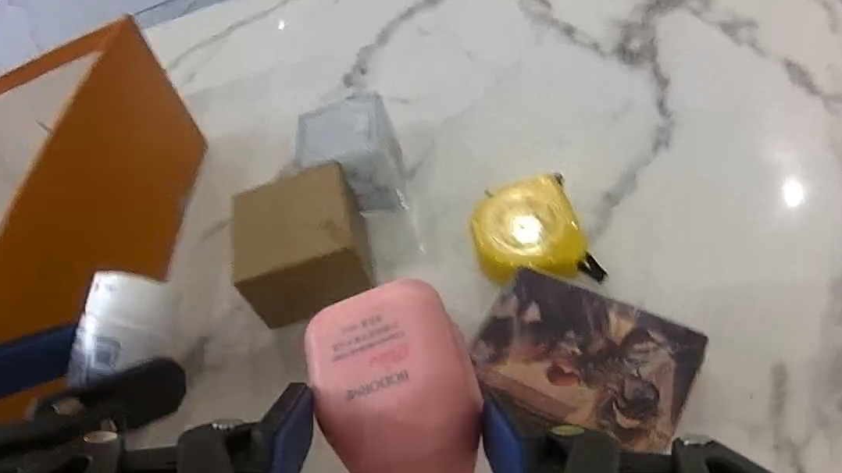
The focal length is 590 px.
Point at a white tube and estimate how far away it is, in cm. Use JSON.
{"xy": [124, 322], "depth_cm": 16.2}
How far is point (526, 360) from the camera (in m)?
0.215
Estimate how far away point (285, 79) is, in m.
0.419
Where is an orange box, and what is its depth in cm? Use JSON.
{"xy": [112, 182], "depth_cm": 28.4}
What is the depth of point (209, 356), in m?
0.284
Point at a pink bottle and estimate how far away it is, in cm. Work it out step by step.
Location: (394, 361)
Edges: (327, 441), (481, 395)
Apparent size = √((481 - 327)² + (441 - 395)²) = 161 px
Real size ≈ 3.8 cm
Distance = focal length × real size / apparent size = 590 × 3.8 / 161 = 13.9 cm
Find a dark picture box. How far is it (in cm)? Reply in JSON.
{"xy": [589, 361], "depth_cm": 20.8}
